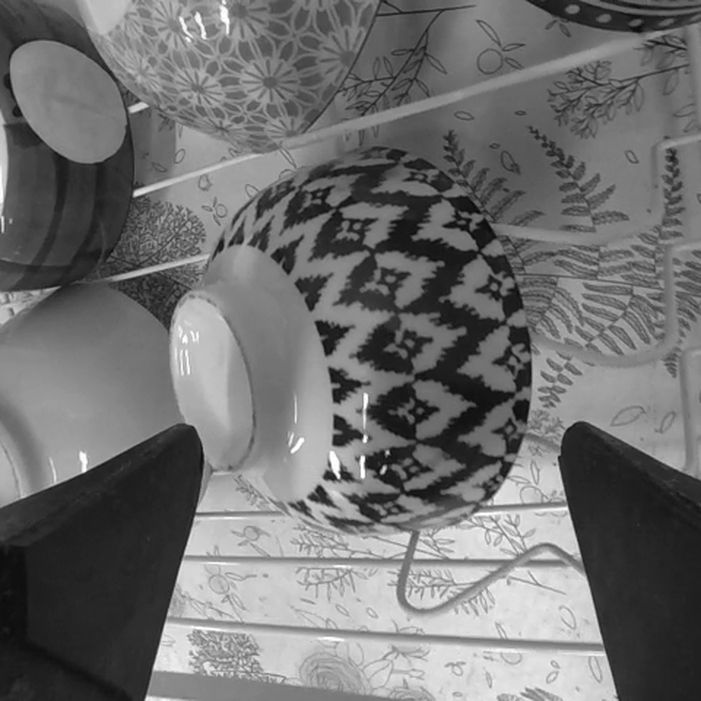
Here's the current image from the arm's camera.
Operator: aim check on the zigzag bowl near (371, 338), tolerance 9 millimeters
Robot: nope
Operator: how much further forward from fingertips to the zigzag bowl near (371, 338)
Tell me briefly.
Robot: Something like 12 millimeters.
